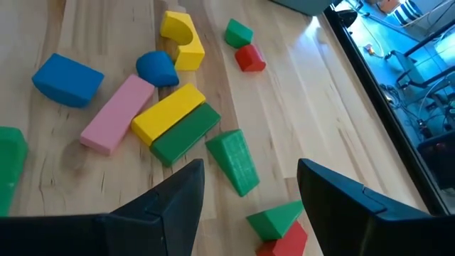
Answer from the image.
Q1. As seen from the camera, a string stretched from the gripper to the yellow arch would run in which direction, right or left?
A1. left

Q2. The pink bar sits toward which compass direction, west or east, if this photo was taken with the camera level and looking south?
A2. east

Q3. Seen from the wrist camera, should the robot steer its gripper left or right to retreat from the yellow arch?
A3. right

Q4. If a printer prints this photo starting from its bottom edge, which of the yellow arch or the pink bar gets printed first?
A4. the pink bar

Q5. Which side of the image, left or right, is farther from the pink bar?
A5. right

